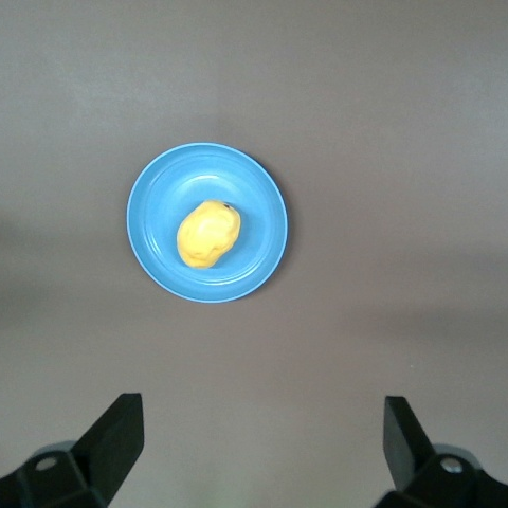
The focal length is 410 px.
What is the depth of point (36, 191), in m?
0.53
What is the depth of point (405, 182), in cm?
50.8
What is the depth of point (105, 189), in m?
0.53
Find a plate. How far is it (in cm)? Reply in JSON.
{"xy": [192, 174], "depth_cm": 50.8}
